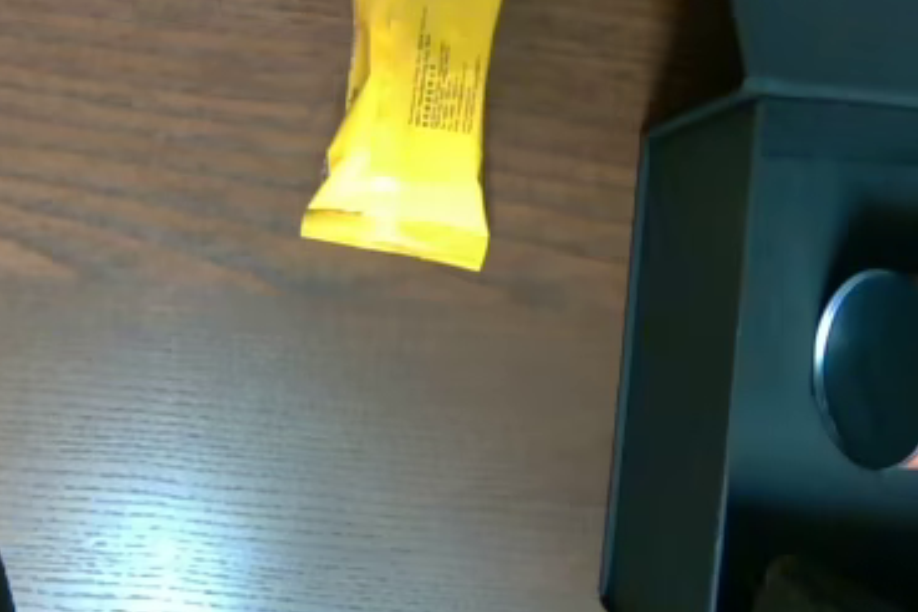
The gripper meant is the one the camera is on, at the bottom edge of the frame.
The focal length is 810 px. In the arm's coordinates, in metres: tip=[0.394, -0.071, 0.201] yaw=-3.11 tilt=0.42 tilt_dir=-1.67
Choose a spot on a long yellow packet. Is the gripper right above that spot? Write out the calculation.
Long yellow packet: pixel (396, 205)
Going straight down, the gripper lands at: (342, 375)
Error right in the image: about 0.018 m
Error up in the image: about 0.061 m
Image right, in the arm's axes = (cos(yaw), sin(yaw)) = (cos(-3.11), sin(-3.11)) = (-1.000, -0.032)
Image up, in the arm's axes = (-sin(yaw), cos(yaw)) = (0.032, -1.000)
Move = error right * image right + error up * image up = 0.018 * (-1.000, -0.032) + 0.061 * (0.032, -1.000) = (-0.016, -0.062) m
New position = tip + move = (0.394, -0.071) + (-0.016, -0.062) = (0.378, -0.133) m
Distance to move = sqrt((-0.016)^2 + (-0.062)^2) = 0.064 m
Lined up (within 0.02 m)? 0.064 >= 0.02, so no
